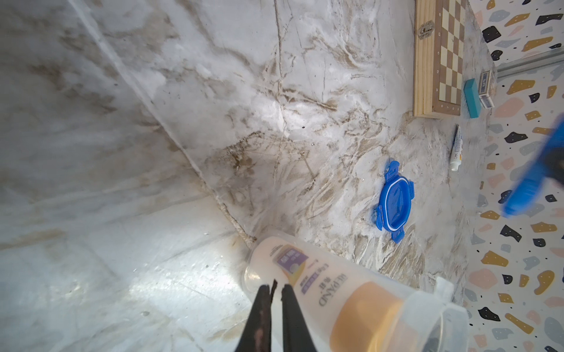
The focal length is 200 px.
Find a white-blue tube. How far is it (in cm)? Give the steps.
Location: (457, 146)
Edges: (455, 171), (458, 125)
Apparent span = sqrt((458 - 455)**2 + (171 - 125)**2) = 46 px
Actual span ~ 10.4 cm
Depth = focal length * actual span / apparent span = 200 * 10.4 / 46 = 45.2 cm
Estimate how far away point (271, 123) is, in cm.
18.9
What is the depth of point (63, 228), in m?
0.12
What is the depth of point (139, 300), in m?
0.14
